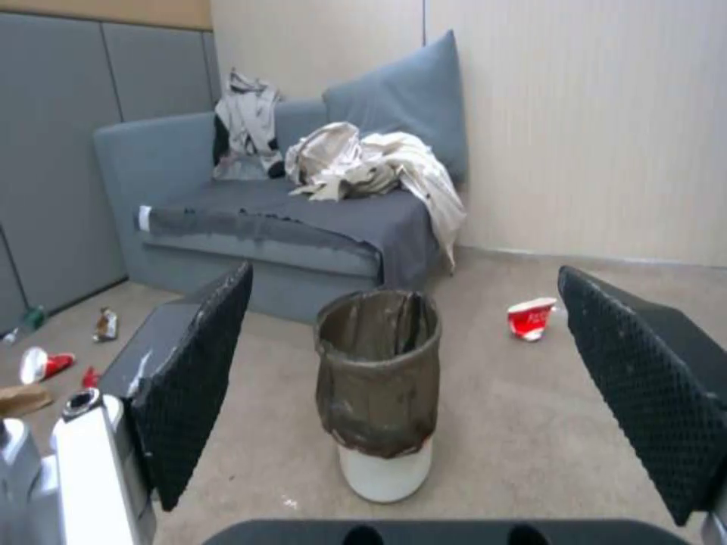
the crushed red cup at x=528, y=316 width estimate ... 12.8 cm.
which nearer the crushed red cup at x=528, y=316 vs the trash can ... The trash can.
